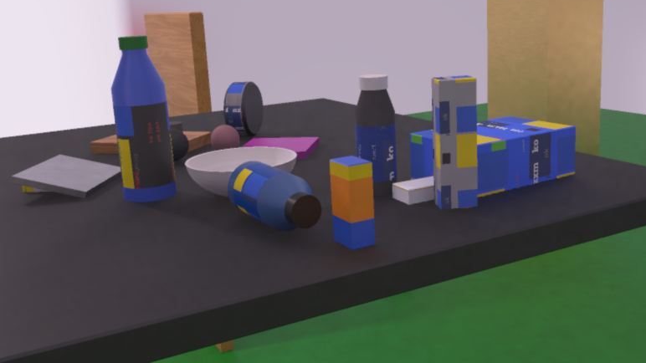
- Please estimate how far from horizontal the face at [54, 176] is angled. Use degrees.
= 13
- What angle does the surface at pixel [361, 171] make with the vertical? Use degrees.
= 0
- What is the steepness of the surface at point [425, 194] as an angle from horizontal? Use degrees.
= 90
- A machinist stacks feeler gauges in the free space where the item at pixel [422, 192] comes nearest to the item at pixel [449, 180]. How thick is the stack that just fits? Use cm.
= 1
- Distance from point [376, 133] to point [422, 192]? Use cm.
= 8
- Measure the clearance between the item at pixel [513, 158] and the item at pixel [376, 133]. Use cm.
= 3
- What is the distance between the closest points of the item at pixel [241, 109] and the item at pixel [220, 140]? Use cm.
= 6
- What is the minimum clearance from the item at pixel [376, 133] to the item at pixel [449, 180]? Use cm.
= 6
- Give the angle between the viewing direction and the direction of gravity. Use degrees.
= 76
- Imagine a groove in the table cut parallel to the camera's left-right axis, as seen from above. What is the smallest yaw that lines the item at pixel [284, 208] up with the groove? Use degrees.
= 60
